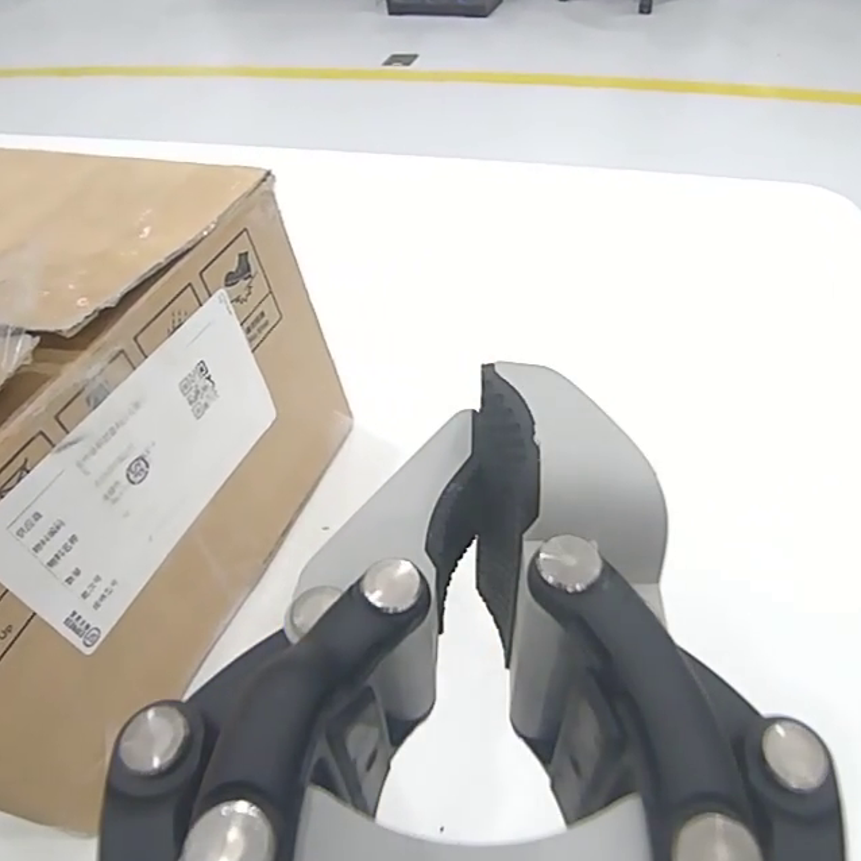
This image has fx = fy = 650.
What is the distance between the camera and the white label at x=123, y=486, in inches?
Approx. 8.9 in.
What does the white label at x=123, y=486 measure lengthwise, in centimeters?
Approx. 12.1 cm.
